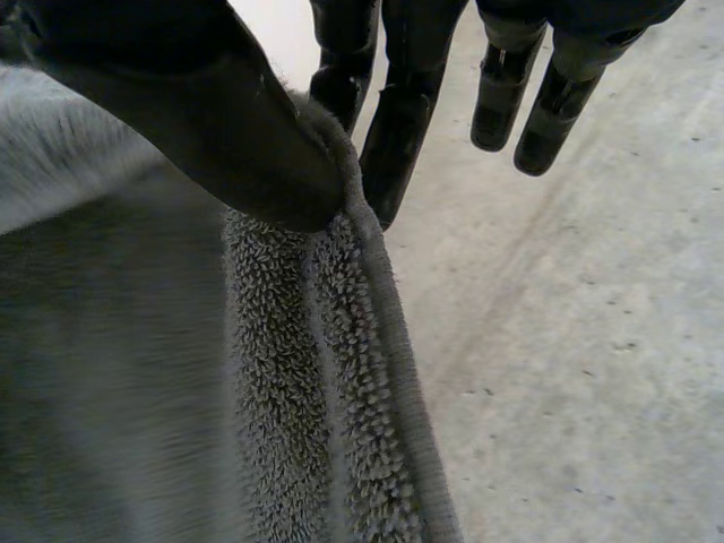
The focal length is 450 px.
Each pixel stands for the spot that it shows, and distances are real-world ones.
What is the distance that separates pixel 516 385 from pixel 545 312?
0.107 meters

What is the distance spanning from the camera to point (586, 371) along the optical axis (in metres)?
0.556

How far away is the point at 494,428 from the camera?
0.571m

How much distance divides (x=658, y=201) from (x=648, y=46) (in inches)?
11.27

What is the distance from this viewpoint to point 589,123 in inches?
27.08

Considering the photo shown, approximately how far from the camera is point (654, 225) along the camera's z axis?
592mm

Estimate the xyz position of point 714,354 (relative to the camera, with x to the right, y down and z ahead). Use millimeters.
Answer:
(412, 100, 510)

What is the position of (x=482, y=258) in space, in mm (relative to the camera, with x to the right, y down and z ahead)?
(187, -14, 670)

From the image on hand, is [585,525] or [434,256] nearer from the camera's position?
[585,525]

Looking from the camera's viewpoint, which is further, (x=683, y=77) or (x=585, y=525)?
(x=683, y=77)

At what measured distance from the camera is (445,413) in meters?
0.601

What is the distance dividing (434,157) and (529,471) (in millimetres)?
506

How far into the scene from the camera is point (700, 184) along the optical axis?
588 mm

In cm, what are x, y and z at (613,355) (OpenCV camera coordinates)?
(31.8, 11.0, 55.1)

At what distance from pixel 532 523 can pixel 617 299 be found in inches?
11.66

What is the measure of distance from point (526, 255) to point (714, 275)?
0.221 m

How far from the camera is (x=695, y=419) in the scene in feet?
1.623

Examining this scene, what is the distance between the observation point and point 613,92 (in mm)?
694

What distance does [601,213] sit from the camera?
62.8cm

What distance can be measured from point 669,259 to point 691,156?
6.26 inches

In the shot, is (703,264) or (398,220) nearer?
(703,264)
